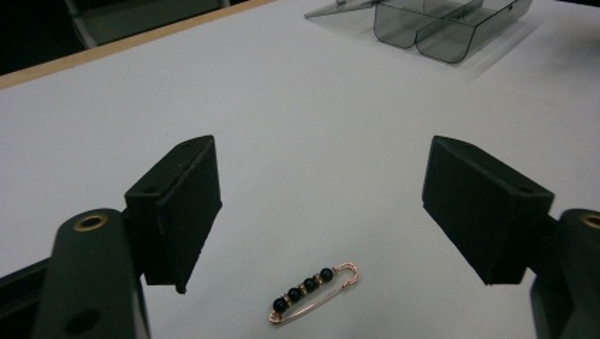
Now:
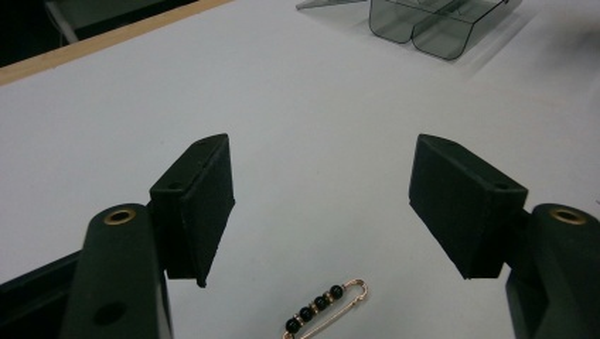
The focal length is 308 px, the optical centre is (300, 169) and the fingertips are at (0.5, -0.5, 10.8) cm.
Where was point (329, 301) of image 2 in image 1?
[318, 283]
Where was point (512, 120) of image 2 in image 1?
[516, 120]
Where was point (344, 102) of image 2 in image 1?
[346, 101]
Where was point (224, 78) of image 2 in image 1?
[229, 79]
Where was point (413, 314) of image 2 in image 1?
[404, 299]
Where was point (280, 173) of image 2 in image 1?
[277, 168]
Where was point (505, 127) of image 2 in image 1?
[508, 126]
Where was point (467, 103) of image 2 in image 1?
[470, 103]
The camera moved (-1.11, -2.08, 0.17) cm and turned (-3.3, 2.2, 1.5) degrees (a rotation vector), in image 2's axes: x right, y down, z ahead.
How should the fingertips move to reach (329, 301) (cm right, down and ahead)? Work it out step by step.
Match in image 1: (318, 283)
Lens distortion: small
With the camera's turn undone = (318, 283) rotated by (3.3, -2.2, -1.5) degrees = (309, 263)
Parallax in y = 263 − 301 = -38 px
Pixels from centre = 263 − 169 = 94 px
Depth = (focal length × move down − pixels from centre × move ahead) / parallax = (308 × (-2.08) − 94 × 0.17) / (-38) = (-640.64 − 15.98) / (-38) = -656.62 / (-38) = 17.3 cm
Right of the camera = (x − centre x) × depth / focal length = (329 − 300) × 17.3 / 308 = 1.6 cm
Down from the camera = (y − centre y) × depth / focal length = (301 − 169) × 17.3 / 308 = 7.4 cm
Offset = (right, down, depth) − fingertips = (1.6, 7.4, 17.3) − (0.5, -0.5, 10.8) = (1.1, 7.9, 6.5) cm
Between the fingers? no
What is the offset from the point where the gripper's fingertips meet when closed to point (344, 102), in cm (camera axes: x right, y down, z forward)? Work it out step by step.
Match in image 1: (346, 101)
Lens distortion: small
With the camera's turn undone = (346, 101) rotated by (3.3, -2.2, -1.5) degrees = (333, 81)
Parallax in y = 81 − 102 = -21 px
Pixels from centre = 81 − 169 = -88 px
Depth = (focal length × move down − pixels from centre × move ahead) / parallax = (308 × (-2.08) − (-88) × 0.17) / (-21) = (-640.64 − (-14.96)) / (-21) = -625.68 / (-21) = 29.8 cm
Right of the camera = (x − centre x) × depth / focal length = (344 − 300) × 29.8 / 308 = 4.3 cm
Down from the camera = (y − centre y) × depth / focal length = (102 − 169) × 29.8 / 308 = -6.5 cm
Offset = (right, down, depth) − fingertips = (4.3, -6.5, 29.8) − (0.5, -0.5, 10.8) = (3.8, -6.0, 19.0) cm
Between the fingers? no
